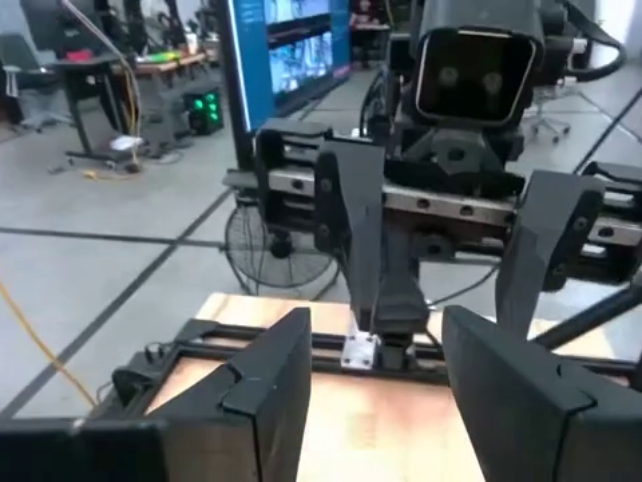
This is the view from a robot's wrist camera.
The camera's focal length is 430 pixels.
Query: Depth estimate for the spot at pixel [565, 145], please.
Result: 3690 millimetres.
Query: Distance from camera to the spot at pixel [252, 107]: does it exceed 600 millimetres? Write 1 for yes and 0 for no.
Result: 1
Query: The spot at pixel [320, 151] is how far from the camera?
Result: 193 millimetres.
